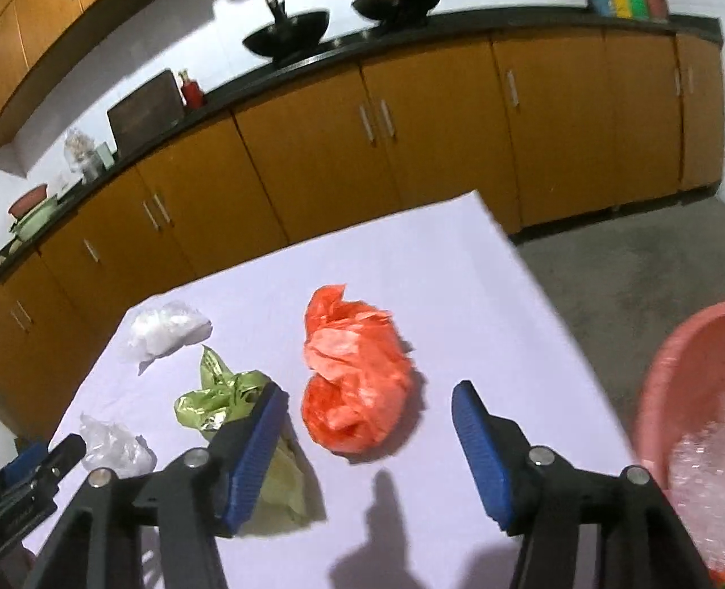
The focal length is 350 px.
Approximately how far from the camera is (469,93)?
82.5 cm

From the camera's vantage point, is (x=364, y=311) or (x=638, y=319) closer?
(x=364, y=311)

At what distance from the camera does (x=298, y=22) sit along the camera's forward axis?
2.697 ft

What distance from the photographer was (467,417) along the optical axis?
0.102 metres

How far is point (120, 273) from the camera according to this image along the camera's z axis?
115.1 cm

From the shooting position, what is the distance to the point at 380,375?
0.576ft

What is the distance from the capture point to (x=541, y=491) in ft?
0.202

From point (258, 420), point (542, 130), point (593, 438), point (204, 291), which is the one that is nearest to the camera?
point (258, 420)

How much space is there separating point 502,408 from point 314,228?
96.2cm

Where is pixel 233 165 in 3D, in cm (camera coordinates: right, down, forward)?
(-38.3, -38.7, 94.4)

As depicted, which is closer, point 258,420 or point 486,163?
point 258,420

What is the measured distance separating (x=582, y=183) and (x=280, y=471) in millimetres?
1213

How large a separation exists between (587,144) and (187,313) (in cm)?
117.4

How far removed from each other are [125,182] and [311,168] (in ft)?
2.137

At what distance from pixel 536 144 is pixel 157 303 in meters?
1.060

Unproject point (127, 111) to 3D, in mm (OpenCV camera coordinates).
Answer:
(-1123, -881, 1213)

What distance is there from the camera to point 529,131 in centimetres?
87.8

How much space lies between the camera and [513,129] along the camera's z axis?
880 mm

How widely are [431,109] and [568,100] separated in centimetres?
44.2

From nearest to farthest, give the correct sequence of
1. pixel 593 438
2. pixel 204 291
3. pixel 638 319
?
pixel 593 438, pixel 204 291, pixel 638 319

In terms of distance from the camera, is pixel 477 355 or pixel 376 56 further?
pixel 376 56

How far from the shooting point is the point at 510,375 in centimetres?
20.1

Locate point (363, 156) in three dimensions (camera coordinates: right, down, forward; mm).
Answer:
(1, -393, 943)
